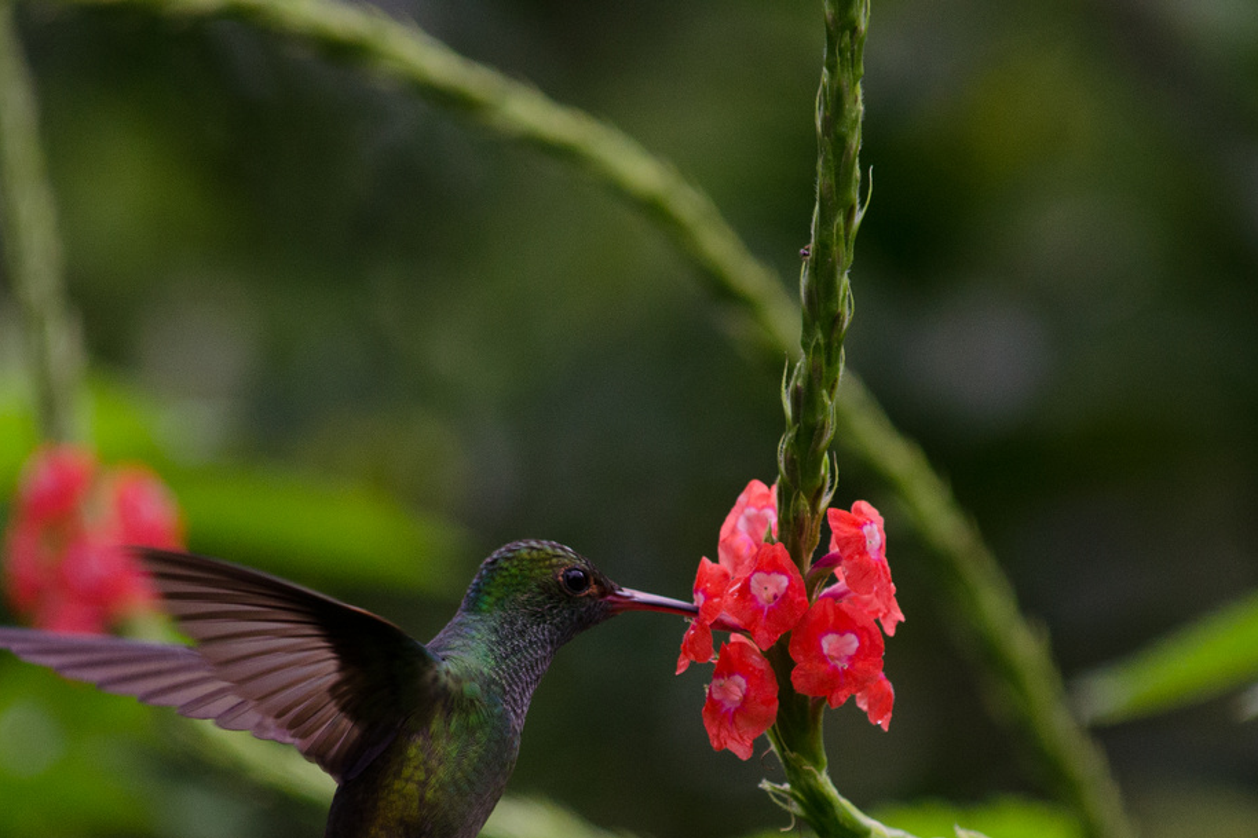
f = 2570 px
Question: Judging by the image, how wide do you think the red flower cluster seen at (790, 615) is in millimetres? Answer in JSON.
Answer: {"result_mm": 32}

Question: At what distance from the camera does the hummingbird seen at (355, 724) appear in millimetres? Answer in JSON.
Answer: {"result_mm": 358}

Question: how far away is the red flower cluster seen at (790, 615) from the camera in this shot
(Unit: millimetres) Answer in JSON.
Answer: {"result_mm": 293}

